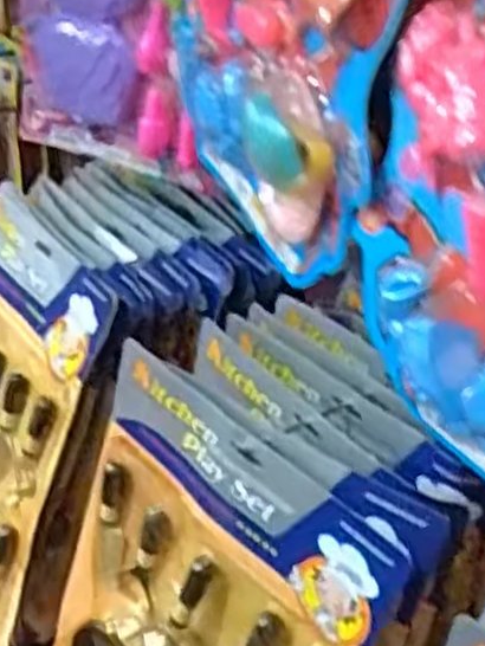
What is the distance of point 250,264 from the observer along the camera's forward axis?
88.2 cm

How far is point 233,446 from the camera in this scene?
66.0 centimetres

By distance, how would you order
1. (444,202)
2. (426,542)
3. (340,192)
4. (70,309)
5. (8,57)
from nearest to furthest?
(444,202) → (340,192) → (426,542) → (70,309) → (8,57)

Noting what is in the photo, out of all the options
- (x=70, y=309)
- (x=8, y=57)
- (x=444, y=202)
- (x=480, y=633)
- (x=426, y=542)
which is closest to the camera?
(x=444, y=202)

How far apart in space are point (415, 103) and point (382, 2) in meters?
0.046

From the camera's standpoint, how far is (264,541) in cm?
65.7

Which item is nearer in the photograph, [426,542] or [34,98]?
[426,542]

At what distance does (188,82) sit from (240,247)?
1.121 feet

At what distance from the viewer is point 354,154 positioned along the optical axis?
0.417 meters

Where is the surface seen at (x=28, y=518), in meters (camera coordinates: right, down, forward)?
(-0.205, 0.188, 0.877)

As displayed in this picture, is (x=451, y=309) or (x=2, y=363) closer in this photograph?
(x=451, y=309)

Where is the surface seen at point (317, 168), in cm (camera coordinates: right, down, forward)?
(3.6, -7.3, 42.5)

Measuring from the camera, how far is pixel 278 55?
0.486 meters

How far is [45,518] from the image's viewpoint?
35.73 inches

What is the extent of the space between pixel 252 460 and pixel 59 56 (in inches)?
17.56

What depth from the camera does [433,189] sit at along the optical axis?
0.386m

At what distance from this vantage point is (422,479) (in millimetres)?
646

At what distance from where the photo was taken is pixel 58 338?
848mm

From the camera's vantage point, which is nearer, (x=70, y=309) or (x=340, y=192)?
(x=340, y=192)

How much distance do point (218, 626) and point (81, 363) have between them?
0.262 m

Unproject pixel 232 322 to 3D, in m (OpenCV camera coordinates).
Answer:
(-0.008, -0.001, 0.777)

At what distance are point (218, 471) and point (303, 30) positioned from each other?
34.4 cm

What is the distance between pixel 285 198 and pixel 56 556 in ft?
1.905
